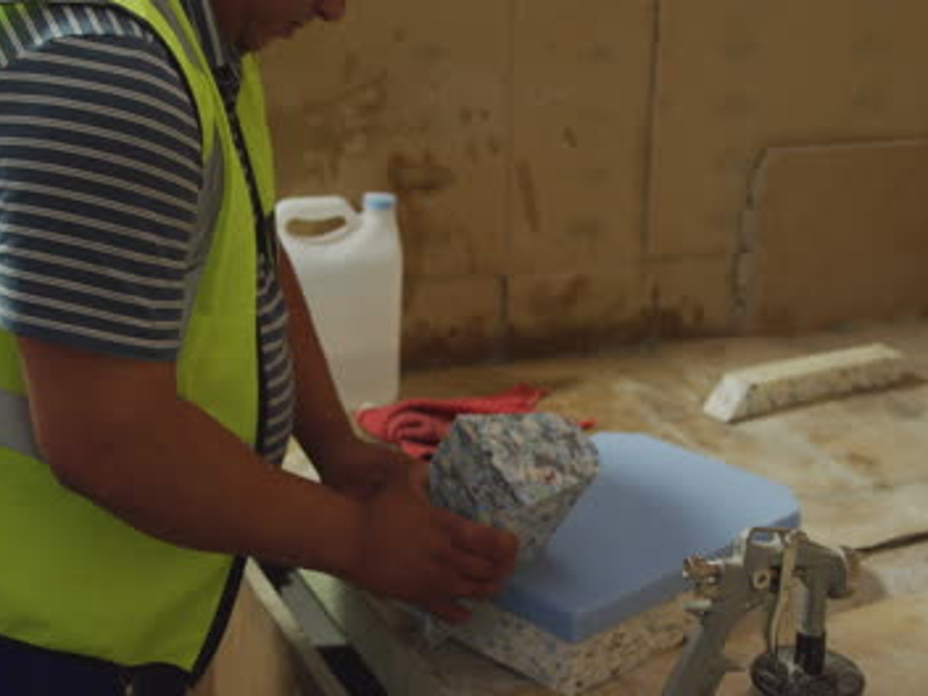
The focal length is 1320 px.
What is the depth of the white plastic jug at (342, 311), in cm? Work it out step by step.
Edge pixels: (322, 194), (351, 413)
Actual span ~ 32.0 cm
Span in the image = sqrt((351 - 322)**2 + (413 - 194)**2) = 221 px
Depth = focal length * actual span / span in the image = 1320 * 32.0 / 221 = 191.1 cm
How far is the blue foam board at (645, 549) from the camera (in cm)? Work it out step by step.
Edge pixels: (687, 449), (572, 642)
Actual span ~ 22.5 cm
Span in the image = sqrt((687 - 572)**2 + (642 - 449)**2) = 225 px
Depth = focal length * actual span / span in the image = 1320 * 22.5 / 225 = 132.0 cm
